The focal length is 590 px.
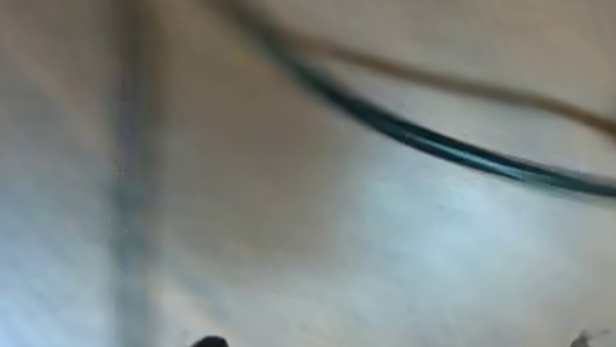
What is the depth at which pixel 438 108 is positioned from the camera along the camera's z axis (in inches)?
7.28

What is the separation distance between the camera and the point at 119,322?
0.192 metres

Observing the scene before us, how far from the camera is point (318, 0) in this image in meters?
0.178

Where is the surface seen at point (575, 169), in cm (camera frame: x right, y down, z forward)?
(9.1, -0.1, 19.0)

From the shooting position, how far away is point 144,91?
18.0 cm

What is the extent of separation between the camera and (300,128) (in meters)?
0.184

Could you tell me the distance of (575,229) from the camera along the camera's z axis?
19.4 centimetres

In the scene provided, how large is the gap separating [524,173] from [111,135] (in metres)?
0.129

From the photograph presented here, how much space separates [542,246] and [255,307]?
0.098m

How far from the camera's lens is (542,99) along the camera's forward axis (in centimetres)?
18.6

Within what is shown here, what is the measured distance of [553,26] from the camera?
182 mm

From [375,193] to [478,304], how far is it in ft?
0.176

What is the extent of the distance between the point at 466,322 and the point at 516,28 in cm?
10.0

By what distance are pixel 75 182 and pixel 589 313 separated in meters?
0.175

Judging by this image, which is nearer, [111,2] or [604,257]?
[111,2]

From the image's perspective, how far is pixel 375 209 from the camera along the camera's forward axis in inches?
7.46

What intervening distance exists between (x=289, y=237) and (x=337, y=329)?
0.116 feet

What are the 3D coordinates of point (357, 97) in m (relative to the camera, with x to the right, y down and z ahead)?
(0.016, -0.024, 0.183)

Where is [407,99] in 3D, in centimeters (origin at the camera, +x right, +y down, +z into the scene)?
(3.2, -2.4, 18.4)
